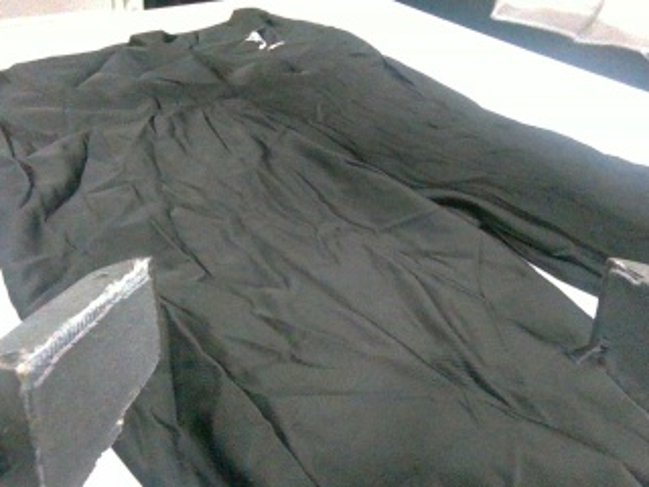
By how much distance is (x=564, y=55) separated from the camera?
507 mm

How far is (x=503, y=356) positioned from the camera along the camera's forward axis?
0.595 feet

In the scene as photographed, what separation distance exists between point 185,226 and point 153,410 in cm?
9.5

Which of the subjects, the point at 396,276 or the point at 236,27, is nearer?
the point at 396,276

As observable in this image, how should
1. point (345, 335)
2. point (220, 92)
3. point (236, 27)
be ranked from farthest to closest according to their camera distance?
1. point (236, 27)
2. point (220, 92)
3. point (345, 335)

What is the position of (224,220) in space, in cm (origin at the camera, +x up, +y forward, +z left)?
(1.2, 22.4, 5.0)

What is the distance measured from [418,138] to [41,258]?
246mm

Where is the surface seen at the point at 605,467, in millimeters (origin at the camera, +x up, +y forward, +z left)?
(-79, 150, -98)

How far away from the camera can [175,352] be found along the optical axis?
0.161 metres

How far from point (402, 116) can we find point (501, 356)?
219mm

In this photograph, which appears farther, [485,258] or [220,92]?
[220,92]

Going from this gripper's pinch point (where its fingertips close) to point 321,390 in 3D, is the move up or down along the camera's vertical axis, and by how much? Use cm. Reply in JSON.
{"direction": "down", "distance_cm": 4.7}

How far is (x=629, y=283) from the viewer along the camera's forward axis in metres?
0.076

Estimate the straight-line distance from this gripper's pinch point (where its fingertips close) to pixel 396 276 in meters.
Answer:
0.100

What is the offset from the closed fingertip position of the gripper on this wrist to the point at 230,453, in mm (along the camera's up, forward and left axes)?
(-57, 23, 42)

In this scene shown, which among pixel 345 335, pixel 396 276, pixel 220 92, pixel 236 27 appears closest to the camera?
pixel 345 335

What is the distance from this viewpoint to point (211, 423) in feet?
0.468

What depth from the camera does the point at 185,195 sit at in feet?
0.762

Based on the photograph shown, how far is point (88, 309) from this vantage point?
0.064 m

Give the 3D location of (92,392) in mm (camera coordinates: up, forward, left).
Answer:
(-21, 64, 33)

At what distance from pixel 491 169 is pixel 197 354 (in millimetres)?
234

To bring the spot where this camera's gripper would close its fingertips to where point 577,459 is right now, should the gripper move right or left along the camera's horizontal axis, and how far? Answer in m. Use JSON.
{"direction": "right", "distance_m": 0.076}

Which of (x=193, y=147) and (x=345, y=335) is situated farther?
(x=193, y=147)

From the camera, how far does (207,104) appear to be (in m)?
0.304

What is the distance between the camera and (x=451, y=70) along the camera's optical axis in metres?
0.445

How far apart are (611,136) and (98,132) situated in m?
0.405

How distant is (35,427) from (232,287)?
140 millimetres
